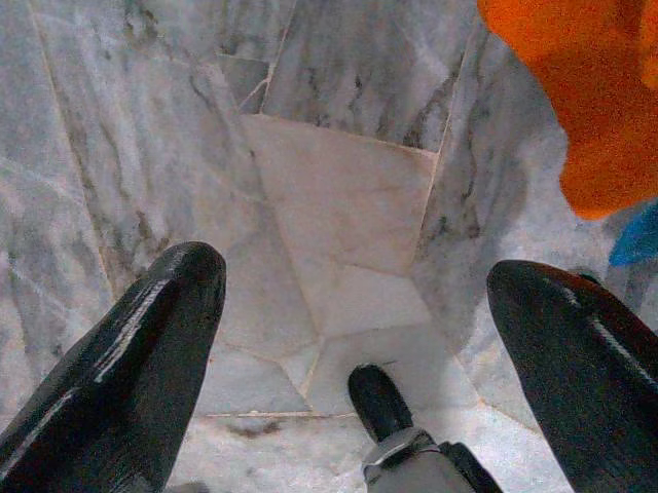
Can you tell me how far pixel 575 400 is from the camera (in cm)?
7.4

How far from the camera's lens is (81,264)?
70.7cm

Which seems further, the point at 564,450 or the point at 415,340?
the point at 415,340

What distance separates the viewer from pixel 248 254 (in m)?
0.679

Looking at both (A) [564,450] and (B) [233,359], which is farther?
(B) [233,359]

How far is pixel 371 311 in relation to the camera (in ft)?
2.133

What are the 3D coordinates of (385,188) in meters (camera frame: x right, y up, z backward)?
(0.088, 0.093, -0.672)

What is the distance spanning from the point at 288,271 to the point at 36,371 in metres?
0.459

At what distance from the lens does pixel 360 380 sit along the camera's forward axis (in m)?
0.625

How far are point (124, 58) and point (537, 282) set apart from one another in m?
0.863

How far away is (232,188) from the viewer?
2.283 ft

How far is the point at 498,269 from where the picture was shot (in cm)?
10.3

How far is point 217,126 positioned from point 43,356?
0.487 meters

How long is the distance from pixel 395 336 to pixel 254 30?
1.903ft

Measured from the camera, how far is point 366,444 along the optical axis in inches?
24.60

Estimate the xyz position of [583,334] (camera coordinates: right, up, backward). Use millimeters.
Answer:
(43, -15, -69)

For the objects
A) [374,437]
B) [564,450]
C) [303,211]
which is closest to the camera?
[564,450]

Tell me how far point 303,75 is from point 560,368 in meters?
0.714

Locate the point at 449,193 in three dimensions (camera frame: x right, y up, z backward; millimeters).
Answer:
(189, 83, -660)

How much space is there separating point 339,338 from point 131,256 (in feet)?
1.235

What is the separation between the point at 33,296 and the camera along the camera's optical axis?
710 millimetres

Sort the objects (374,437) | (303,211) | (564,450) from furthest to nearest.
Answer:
(303,211), (374,437), (564,450)

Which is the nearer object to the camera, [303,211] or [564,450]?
[564,450]
